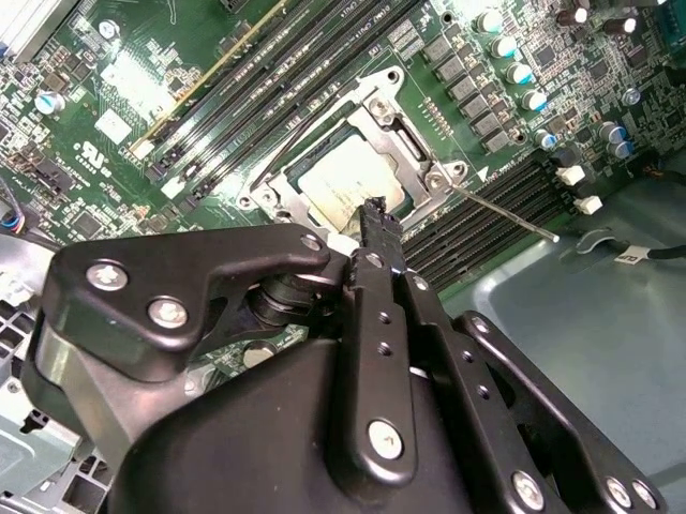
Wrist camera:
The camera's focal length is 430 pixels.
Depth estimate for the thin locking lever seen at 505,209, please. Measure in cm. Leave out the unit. 22.1
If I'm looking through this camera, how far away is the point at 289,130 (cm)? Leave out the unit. 20.0
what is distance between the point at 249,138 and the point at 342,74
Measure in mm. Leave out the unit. 52
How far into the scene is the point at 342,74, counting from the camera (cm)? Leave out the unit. 18.9
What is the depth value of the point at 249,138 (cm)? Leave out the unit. 20.1
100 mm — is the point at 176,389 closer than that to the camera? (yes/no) yes
